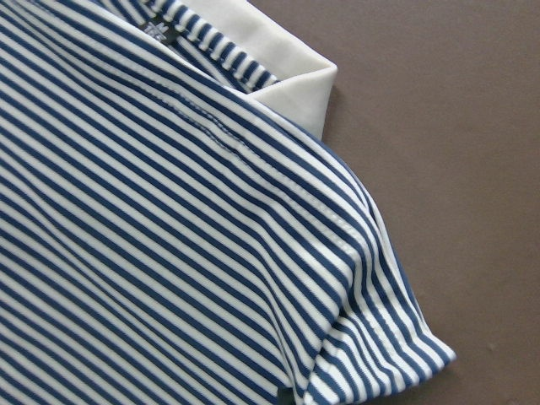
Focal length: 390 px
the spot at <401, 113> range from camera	18 centimetres.
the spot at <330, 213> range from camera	16 centimetres.
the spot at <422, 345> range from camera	17 centimetres.
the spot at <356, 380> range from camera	16 centimetres.
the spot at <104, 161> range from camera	18 centimetres.
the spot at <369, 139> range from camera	18 centimetres.
